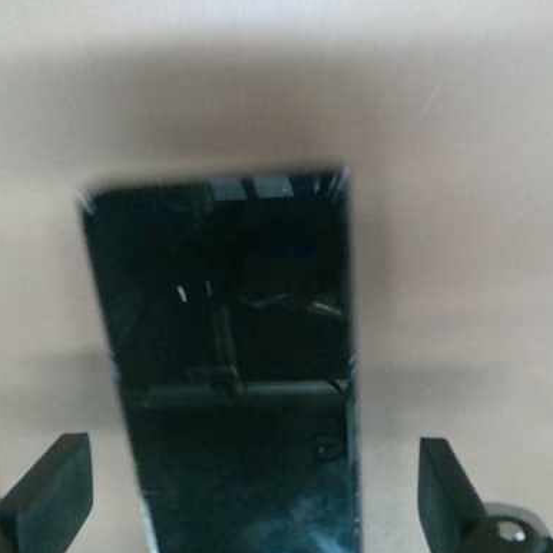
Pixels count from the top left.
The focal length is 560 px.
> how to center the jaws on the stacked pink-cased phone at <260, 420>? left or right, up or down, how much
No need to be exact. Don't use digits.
not in view
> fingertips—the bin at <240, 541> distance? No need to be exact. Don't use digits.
bin not found
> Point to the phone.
<224, 377>
